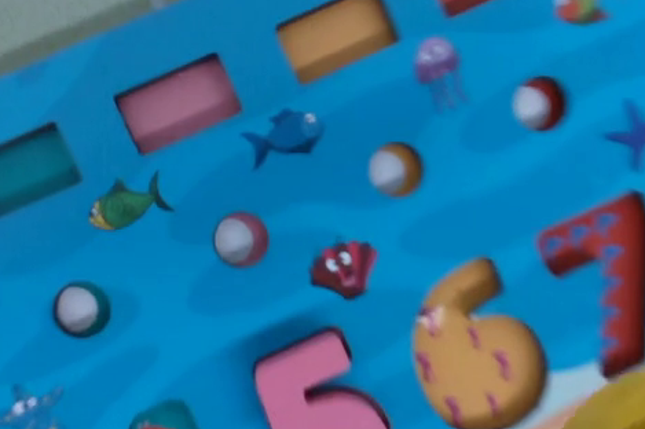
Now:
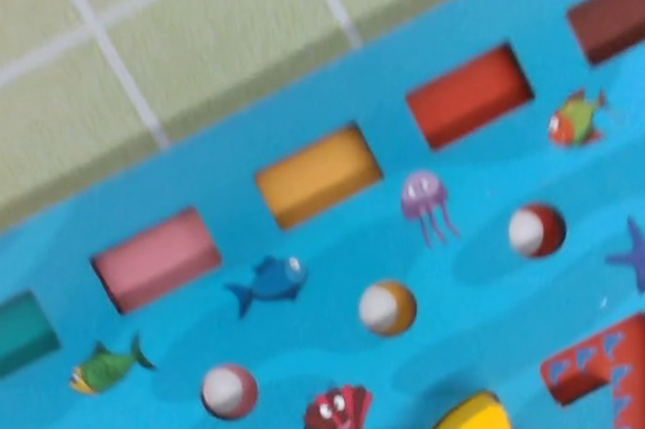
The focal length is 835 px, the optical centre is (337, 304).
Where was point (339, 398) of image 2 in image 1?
[345, 253]
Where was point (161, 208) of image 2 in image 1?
[185, 55]
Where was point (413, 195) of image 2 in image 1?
[426, 60]
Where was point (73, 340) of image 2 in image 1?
[94, 175]
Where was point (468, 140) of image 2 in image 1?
[483, 13]
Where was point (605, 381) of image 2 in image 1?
[596, 258]
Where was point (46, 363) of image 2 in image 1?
[64, 197]
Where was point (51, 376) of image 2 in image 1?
[71, 208]
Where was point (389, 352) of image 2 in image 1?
[396, 212]
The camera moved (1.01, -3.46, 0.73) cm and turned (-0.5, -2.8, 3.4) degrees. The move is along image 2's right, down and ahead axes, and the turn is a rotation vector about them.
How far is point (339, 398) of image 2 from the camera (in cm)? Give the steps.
Match in image 1: (345, 253)
Lens distortion: small
Without the rotation = (345, 253) rotated by (0.5, 2.8, -3.4) degrees = (383, 244)
Disparity in y = 244 - 398 = -154 px
Pixels from centre = 244 - 304 = -60 px
Depth = (focal length * move down - pixels from centre * move ahead) / disparity = (835 * (-3.46) - (-60) * 0.73) / (-154) = (-2889.1 - (-43.8)) / (-154) = -2845.3 / (-154) = 18.5 cm
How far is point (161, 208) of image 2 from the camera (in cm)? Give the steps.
Match in image 1: (185, 55)
Lens distortion: small
Without the rotation = (185, 55) rotated by (0.5, 2.8, -3.4) degrees = (212, 57)
Disparity in y = 57 - 208 = -151 px
Pixels from centre = 57 - 304 = -247 px
Depth = (focal length * move down - pixels from centre * move ahead) / disparity = (835 * (-3.46) - (-247) * 0.73) / (-151) = (-2889.1 - (-180.31)) / (-151) = -2708.79 / (-151) = 17.9 cm
